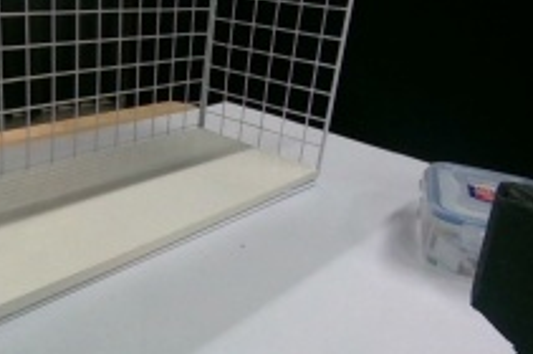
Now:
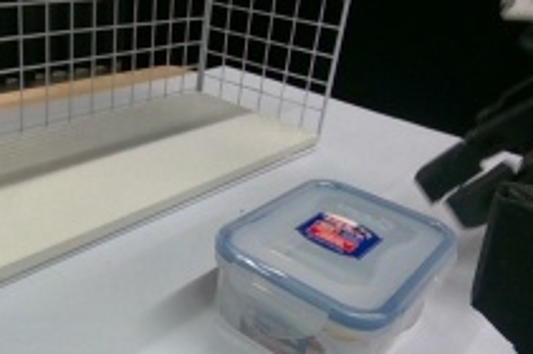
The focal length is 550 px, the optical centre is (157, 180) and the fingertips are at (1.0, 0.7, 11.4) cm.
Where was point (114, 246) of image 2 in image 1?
[119, 279]
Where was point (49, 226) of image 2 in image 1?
[54, 260]
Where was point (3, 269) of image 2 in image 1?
[9, 304]
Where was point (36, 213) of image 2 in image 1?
[42, 248]
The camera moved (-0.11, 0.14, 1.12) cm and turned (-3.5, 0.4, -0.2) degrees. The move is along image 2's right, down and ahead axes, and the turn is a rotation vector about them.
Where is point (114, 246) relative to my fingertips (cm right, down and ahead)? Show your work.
Match in image 1: (119, 279)
Lens distortion: small
Without the rotation = (119, 279) rotated by (3.5, -0.4, 0.2) degrees = (115, 245)
Shift in x = 115 - 114 = 1 px, too small to triangulate
Depth ~ 35.0 cm
Right of the camera = (x - centre x) * depth / focal length = (114 - 157) * 35.0 / 550 = -2.7 cm
Down from the camera = (y - centre y) * depth / focal length = (246 - 180) * 35.0 / 550 = 4.2 cm
From the fingertips = (right, down, depth) - fingertips = (-2.7, 4.2, 35.0) - (1.0, 0.7, 11.4) = (-3.7, 3.5, 23.6) cm
Would closing now pinch that exact spot? no
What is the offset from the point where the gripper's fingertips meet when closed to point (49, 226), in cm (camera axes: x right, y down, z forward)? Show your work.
Match in image 1: (54, 260)
Lens distortion: small
Without the rotation = (54, 260) rotated by (3.5, -0.4, 0.2) degrees = (51, 226)
Shift in x = 51 - 49 = 2 px, too small to triangulate
Depth ~ 34.1 cm
Right of the camera = (x - centre x) * depth / focal length = (49 - 157) * 34.1 / 550 = -6.7 cm
Down from the camera = (y - centre y) * depth / focal length = (226 - 180) * 34.1 / 550 = 2.9 cm
From the fingertips = (right, down, depth) - fingertips = (-6.7, 2.9, 34.1) - (1.0, 0.7, 11.4) = (-7.7, 2.2, 22.7) cm
Would closing now pinch that exact spot? no
